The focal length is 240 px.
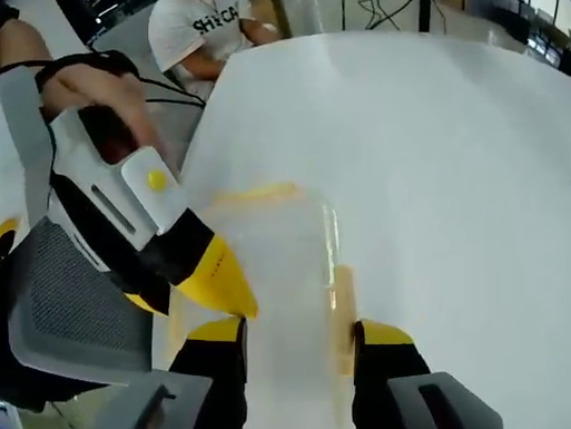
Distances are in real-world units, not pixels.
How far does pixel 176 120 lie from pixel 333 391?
0.417 m

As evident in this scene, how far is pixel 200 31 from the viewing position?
1.723ft

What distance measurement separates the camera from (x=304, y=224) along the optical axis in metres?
0.225

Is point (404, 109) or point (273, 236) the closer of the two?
point (273, 236)

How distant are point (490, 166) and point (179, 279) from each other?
1.032 feet

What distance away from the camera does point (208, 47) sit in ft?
1.937

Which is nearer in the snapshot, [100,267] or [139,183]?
[139,183]

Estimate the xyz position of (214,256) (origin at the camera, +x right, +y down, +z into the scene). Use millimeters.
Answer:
(-31, 18, 99)

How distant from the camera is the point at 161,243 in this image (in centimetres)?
8.5

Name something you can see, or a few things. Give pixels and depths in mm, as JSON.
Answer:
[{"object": "container", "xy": [286, 315], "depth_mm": 191}, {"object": "white table", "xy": [464, 171], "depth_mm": 203}, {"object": "white shirt", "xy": [192, 31], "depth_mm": 502}]

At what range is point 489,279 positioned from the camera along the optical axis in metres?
0.151

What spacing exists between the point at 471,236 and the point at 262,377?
23.3cm

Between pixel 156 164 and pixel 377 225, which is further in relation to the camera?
pixel 377 225

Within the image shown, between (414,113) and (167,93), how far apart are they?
0.379m

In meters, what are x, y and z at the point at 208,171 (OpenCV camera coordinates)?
(-0.100, -0.057, 0.293)

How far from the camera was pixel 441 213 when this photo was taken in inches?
7.58

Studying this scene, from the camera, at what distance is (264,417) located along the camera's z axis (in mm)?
152

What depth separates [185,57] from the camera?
1.852 ft
